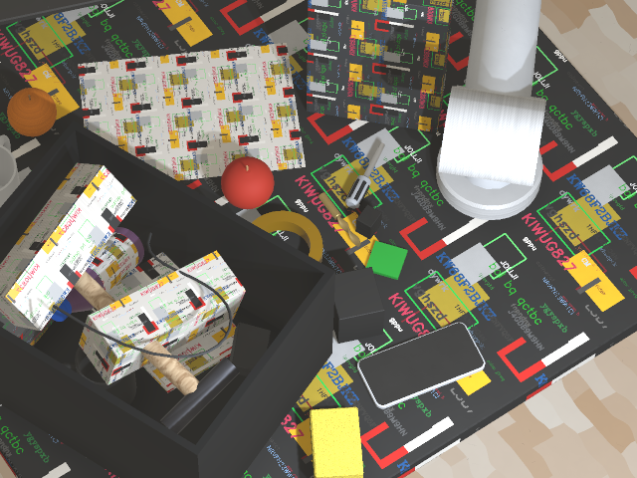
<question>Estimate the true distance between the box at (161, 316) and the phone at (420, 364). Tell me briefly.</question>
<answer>Somewhere around 38 centimeters.</answer>
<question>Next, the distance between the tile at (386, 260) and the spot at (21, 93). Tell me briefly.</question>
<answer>My estimate is 55 centimeters.</answer>
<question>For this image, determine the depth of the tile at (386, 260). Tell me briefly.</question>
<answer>Roughly 319 centimeters from the viewpoint.</answer>
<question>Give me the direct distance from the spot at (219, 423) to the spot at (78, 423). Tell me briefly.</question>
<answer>About 23 centimeters.</answer>
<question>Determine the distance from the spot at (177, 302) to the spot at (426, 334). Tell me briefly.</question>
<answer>Close to 37 centimeters.</answer>
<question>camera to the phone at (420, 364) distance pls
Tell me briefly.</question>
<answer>That's 310 centimeters.</answer>
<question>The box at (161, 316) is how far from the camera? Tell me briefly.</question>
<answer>I'd estimate 293 centimeters.</answer>
